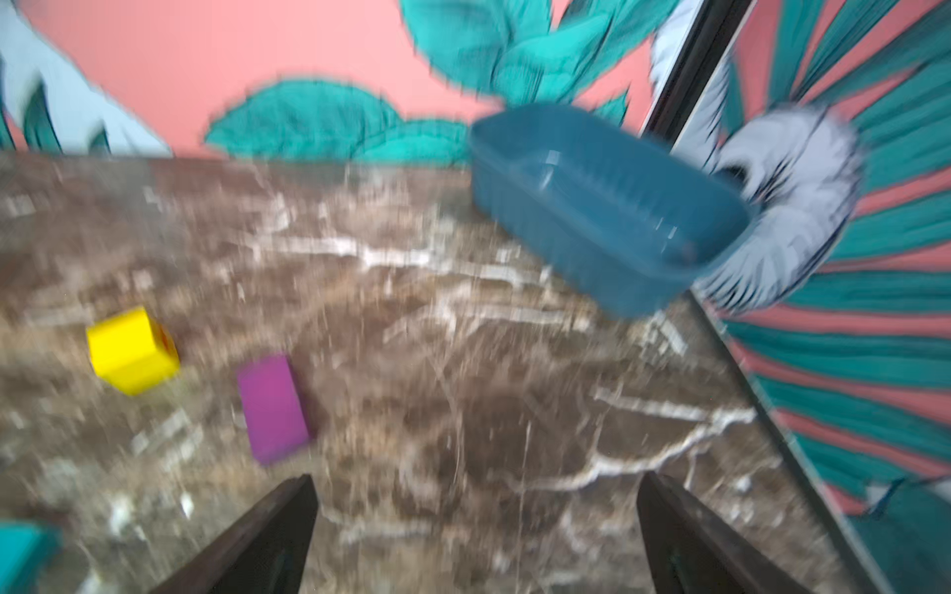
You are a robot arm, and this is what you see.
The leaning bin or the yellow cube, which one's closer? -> The yellow cube.
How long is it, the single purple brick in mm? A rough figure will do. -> 62 millimetres.
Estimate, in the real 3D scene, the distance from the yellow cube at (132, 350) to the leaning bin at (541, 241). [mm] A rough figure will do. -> 291 millimetres.
